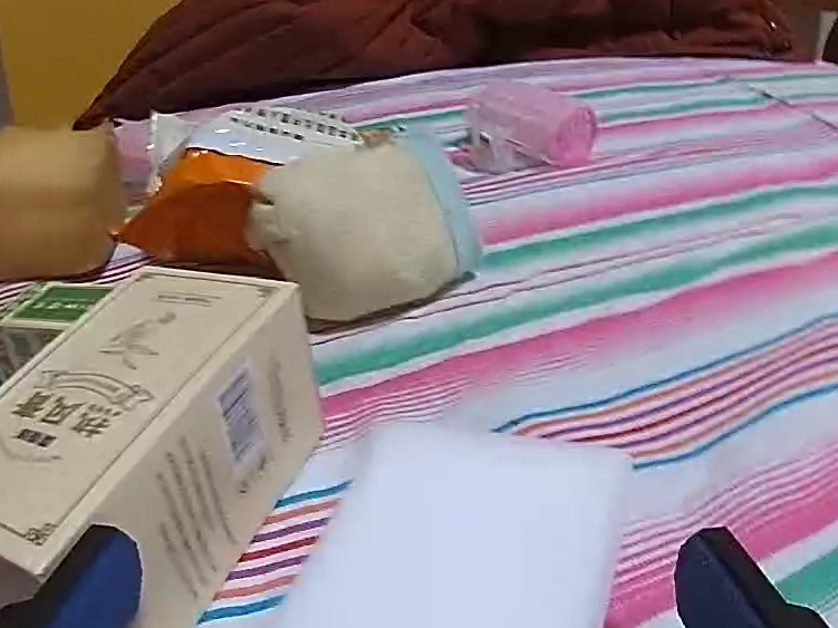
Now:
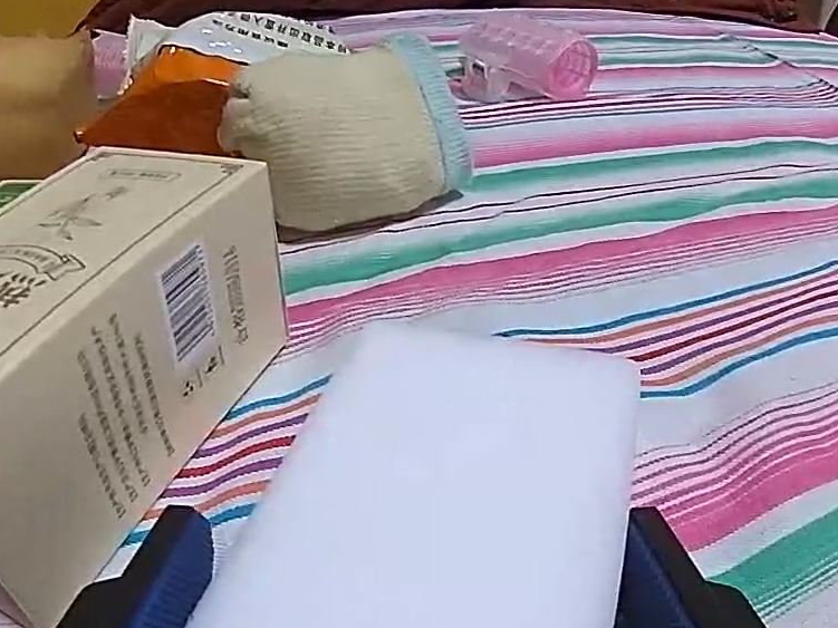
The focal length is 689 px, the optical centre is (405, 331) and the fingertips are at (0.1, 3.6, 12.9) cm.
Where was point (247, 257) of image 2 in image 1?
[286, 369]
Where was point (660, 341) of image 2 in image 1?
[658, 412]
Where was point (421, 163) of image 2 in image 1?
[434, 253]
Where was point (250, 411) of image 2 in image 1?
[295, 502]
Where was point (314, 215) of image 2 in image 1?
[340, 307]
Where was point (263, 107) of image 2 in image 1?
[287, 213]
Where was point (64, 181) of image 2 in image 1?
[116, 303]
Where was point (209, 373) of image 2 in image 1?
[260, 470]
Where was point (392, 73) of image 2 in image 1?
[403, 168]
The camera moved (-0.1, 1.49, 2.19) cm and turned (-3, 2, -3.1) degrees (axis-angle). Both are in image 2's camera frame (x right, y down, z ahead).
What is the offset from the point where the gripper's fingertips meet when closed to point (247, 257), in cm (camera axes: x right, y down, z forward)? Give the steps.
Same point in image 1: (286, 369)
Lens distortion: small
With the camera's turn undone = (286, 369) rotated by (3, -2, 3.1) degrees = (260, 326)
Shift in y = 326 - 257 = 69 px
Pixels from centre = 326 - 331 = -5 px
Depth = (focal length * move down - pixels from centre * move ahead) / shift = (689 * 1.49 - (-5) * 2.19) / 69 = (1026.61 - (-10.95)) / 69 = 1037.56 / 69 = 15.0 cm
Right of the camera = (x - centre x) * depth / focal length = (247 - 405) * 15.0 / 689 = -3.4 cm
Down from the camera = (y - centre y) * depth / focal length = (257 - 331) * 15.0 / 689 = -1.6 cm
From the fingertips = (right, down, depth) - fingertips = (-3.4, -1.6, 15.0) - (0.1, 3.6, 12.9) = (-3.5, -5.2, 2.1) cm
Between the fingers? no
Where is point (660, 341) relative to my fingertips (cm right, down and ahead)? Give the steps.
Same point in image 1: (658, 412)
Lens distortion: too large to triangulate
Depth ~ 17.1 cm
Right of the camera ~ 6.6 cm
Down from the camera ~ 0.3 cm
From the fingertips = (right, down, depth) - fingertips = (6.6, 0.3, 17.1) - (0.1, 3.6, 12.9) = (6.5, -3.3, 4.2) cm
Between the fingers? no
